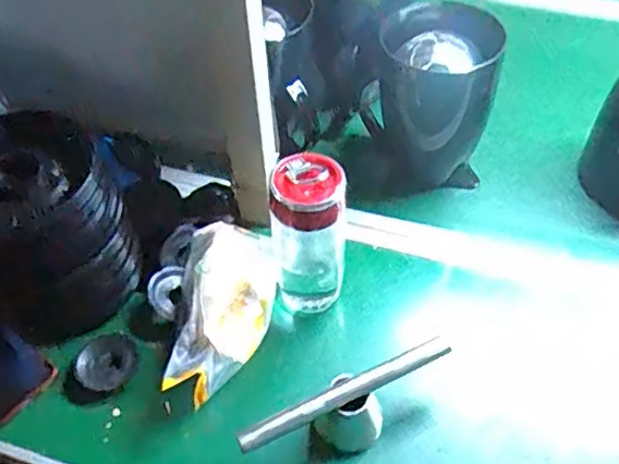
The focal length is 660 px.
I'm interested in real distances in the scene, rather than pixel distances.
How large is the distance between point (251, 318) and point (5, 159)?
26.5 cm

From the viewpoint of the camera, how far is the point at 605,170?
72.4 centimetres

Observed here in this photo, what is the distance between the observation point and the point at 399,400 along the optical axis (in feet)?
2.031

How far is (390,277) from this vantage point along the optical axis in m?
0.721

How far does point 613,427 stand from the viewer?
60.7 cm

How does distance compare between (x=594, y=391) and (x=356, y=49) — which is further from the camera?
(x=356, y=49)

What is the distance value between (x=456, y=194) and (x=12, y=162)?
0.496m

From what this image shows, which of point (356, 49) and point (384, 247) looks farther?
point (356, 49)

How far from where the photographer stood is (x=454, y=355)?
65.7cm

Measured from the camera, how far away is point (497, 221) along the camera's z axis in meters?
0.794

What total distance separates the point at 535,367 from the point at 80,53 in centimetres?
57.5

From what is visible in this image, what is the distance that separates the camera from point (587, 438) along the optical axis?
599mm

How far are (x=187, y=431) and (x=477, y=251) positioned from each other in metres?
0.383

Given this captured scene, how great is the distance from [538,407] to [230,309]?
30.6 cm

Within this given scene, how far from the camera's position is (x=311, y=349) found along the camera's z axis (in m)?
0.661

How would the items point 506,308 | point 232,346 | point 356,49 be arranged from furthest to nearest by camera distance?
point 356,49 → point 506,308 → point 232,346

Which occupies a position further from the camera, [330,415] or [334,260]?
[334,260]

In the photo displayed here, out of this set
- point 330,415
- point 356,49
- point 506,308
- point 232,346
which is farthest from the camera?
point 356,49

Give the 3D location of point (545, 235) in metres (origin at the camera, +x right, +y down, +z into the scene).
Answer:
(0.281, 0.005, 0.786)

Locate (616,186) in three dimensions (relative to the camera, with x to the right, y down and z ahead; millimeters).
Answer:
(338, -50, 727)

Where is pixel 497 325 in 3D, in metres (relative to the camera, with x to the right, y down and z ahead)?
(0.195, 0.097, 0.685)

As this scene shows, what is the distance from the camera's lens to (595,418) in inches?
24.16

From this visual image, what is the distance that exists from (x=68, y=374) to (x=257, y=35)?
14.43 inches
